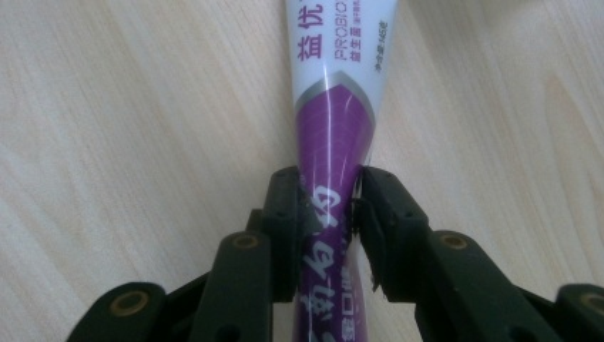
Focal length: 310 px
The white-and-purple toothpaste tube near (x=335, y=107) sits 8.4 cm from the camera.
Along the camera's viewing axis, the spot at (x=426, y=247) is 6.8 cm out.
Measured from the camera, the spot at (x=136, y=214) is 11.3 cm away.
Depth-wise, the spot at (x=165, y=30) exceeds the spot at (x=335, y=257) by 3.1 cm.
The depth of the spot at (x=141, y=93) is 11.2 cm.
The distance from the camera to the spot at (x=429, y=183) is 12.7 cm.
The camera is separated from the spot at (x=495, y=213) by 13.1 cm.
Taking depth into account, the spot at (x=165, y=30) and the white-and-purple toothpaste tube near (x=335, y=107) are 7.3 cm apart.
